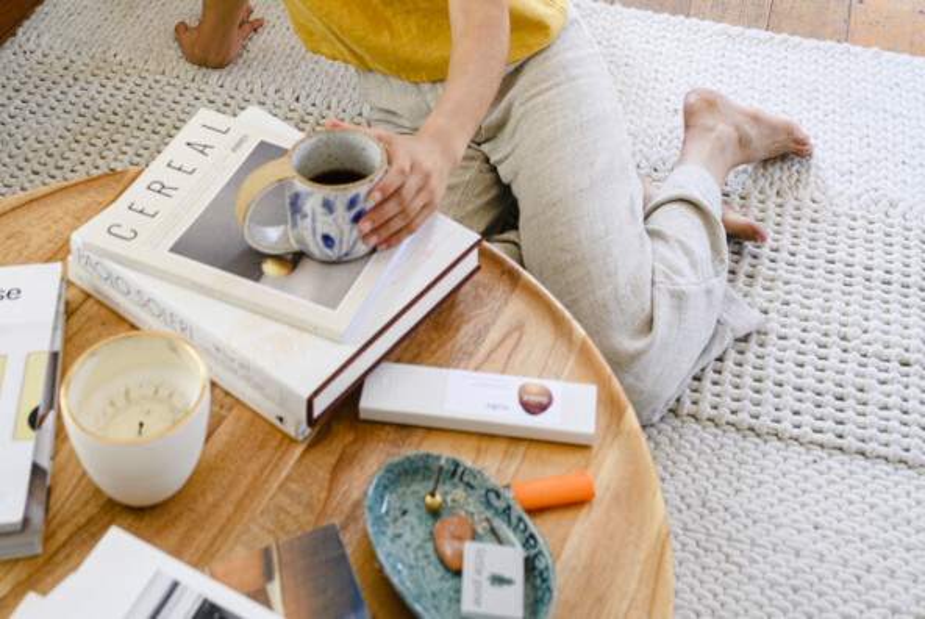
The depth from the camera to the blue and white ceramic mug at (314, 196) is 40 in.
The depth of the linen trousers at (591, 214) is 55 in.
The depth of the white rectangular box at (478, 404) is 42 in.
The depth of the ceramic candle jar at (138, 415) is 38 in.
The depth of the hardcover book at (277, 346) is 40 in.
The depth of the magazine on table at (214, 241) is 42 in.
